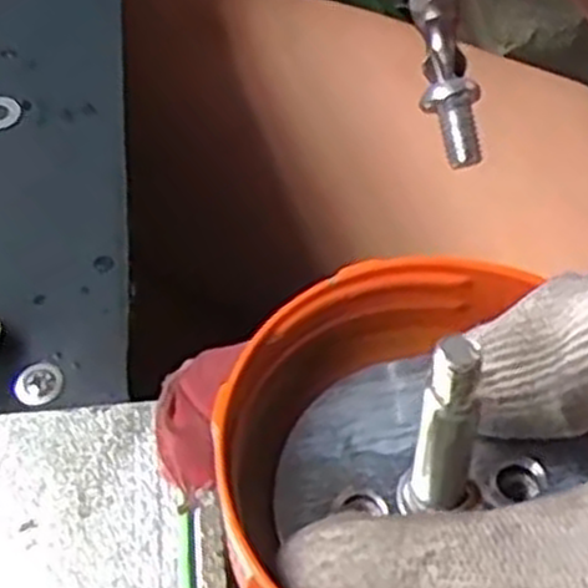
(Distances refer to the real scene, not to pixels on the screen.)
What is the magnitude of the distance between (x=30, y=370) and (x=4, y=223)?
4.2 cm

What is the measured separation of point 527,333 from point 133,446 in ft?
0.258

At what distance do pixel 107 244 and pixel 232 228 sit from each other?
0.169 metres

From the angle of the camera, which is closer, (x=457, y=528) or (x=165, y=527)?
(x=457, y=528)

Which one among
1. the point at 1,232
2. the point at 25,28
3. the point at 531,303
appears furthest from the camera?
the point at 25,28

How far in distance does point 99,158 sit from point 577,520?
0.496ft

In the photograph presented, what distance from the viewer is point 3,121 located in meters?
0.232

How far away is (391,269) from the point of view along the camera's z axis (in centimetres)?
14.4

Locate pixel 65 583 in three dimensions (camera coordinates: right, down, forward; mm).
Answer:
(-39, 49, 160)

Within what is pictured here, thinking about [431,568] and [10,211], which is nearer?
[431,568]

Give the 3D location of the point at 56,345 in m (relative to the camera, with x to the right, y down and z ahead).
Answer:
(-0.049, 0.011, 0.193)

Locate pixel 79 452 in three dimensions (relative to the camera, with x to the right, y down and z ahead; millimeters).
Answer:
(-40, 29, 174)

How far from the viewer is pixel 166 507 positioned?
168mm

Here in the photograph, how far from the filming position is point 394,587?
11.0 cm

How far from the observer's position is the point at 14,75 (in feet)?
0.803

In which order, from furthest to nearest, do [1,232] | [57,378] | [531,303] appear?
[1,232] > [57,378] > [531,303]

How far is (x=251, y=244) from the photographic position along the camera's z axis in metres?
0.382

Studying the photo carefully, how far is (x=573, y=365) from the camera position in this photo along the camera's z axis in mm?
124

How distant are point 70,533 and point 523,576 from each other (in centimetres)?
8.8

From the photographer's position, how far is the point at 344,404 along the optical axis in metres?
0.147

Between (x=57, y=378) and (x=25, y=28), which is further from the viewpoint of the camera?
(x=25, y=28)

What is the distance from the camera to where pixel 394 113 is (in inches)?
15.97

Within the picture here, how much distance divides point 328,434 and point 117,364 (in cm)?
6.4
